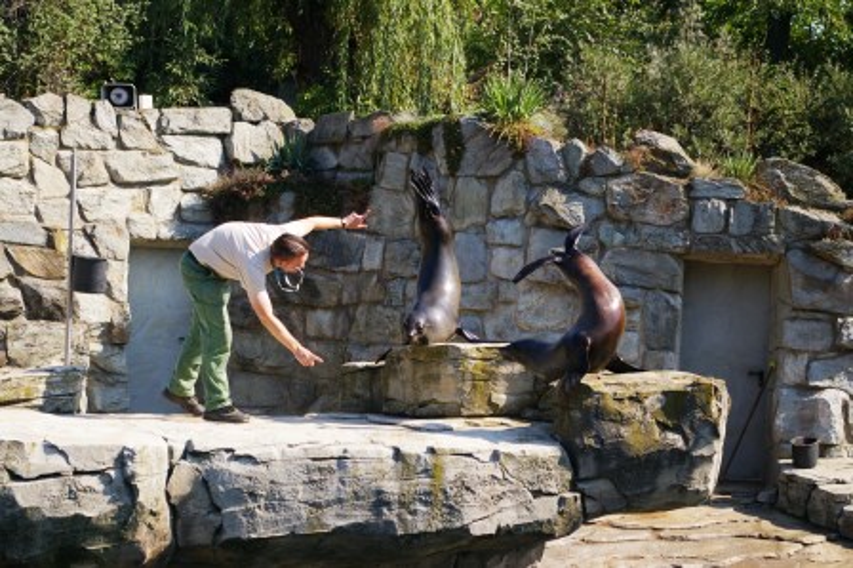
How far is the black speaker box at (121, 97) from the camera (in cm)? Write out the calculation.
Edge pixels: (101, 95), (137, 95)
Real size: about 31.2 cm
Size in the image = 137 - 101 = 36 px
Focal length: about 1630 px
Distance = focal length * real size / size in the image = 1630 * 31.2 / 36 = 1412.7 cm
